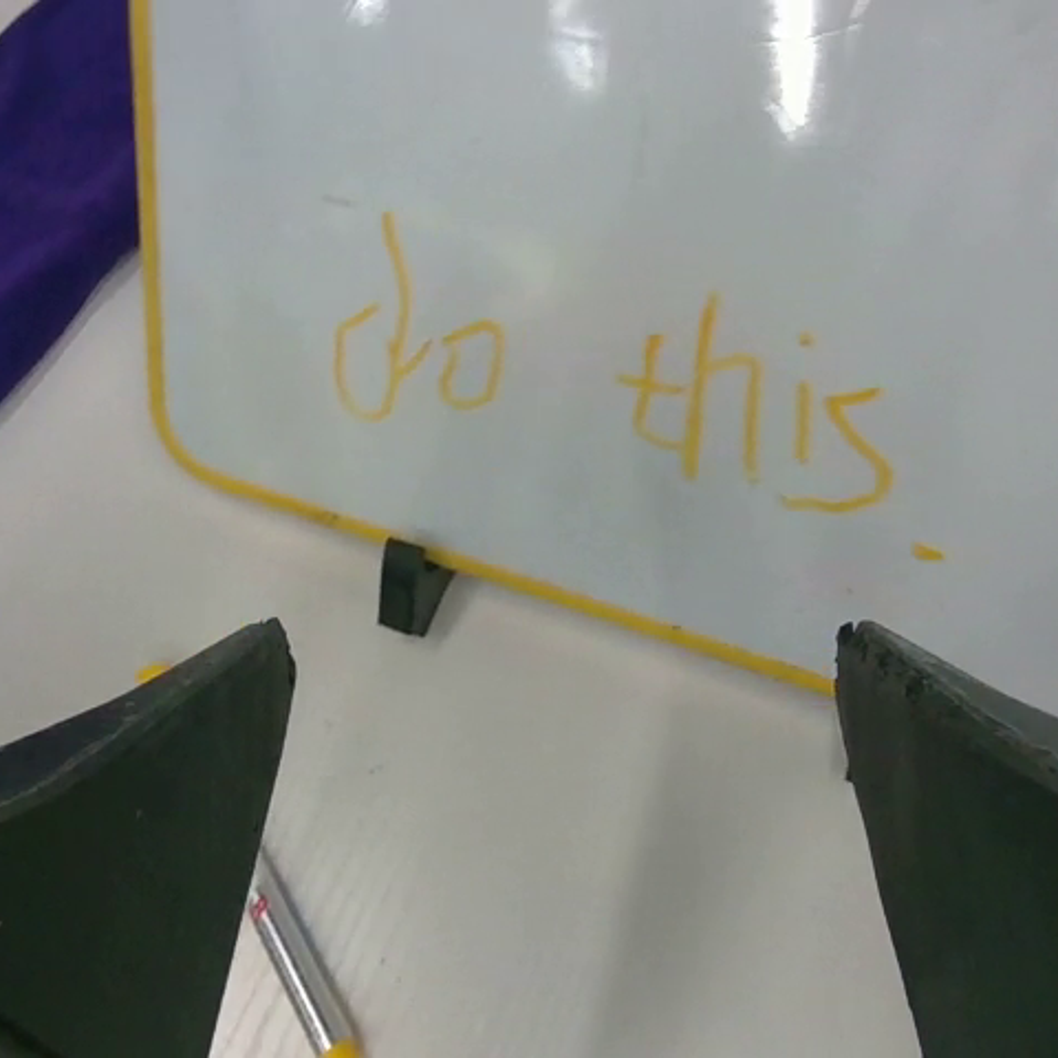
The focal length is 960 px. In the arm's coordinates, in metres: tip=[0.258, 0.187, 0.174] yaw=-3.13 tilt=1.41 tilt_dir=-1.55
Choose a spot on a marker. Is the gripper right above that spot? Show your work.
Marker: at (274, 913)
Going straight down, the gripper lands at: (585, 851)
Gap right in the image: about -0.092 m
Gap up in the image: about -0.017 m
Image right, in the arm's axes = (cos(yaw), sin(yaw)) = (cos(-3.13), sin(-3.13)) = (-1.000, -0.012)
Image up, in the arm's axes = (-sin(yaw), cos(yaw)) = (0.012, -1.000)
Move = gap right * image right + gap up * image up = -0.092 * (-1.000, -0.012) + (-0.017) * (0.012, -1.000) = (0.092, 0.018) m
New position = tip + move = (0.258, 0.187) + (0.092, 0.018) = (0.350, 0.205) m
Length of the move = sqrt(0.092^2 + 0.018^2) = 0.094 m
Lined up (within 0.02 m)? 0.094 >= 0.02, so no
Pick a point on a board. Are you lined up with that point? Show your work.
Board: at (792, 318)
Going straight down, the gripper lands at: (585, 851)
Gap right in the image: about 0.057 m
Gap up in the image: about 0.109 m
Image right, in the arm's axes = (cos(yaw), sin(yaw)) = (cos(-3.13), sin(-3.13)) = (-1.000, -0.012)
Image up, in the arm's axes = (-sin(yaw), cos(yaw)) = (0.012, -1.000)
Move = gap right * image right + gap up * image up = 0.057 * (-1.000, -0.012) + 0.109 * (0.012, -1.000) = (-0.056, -0.110) m
New position = tip + move = (0.258, 0.187) + (-0.056, -0.110) = (0.202, 0.077) m
Length of the move = sqrt((-0.056)^2 + (-0.110)^2) = 0.123 m
Lined up (within 0.02 m)? 0.123 >= 0.02, so no
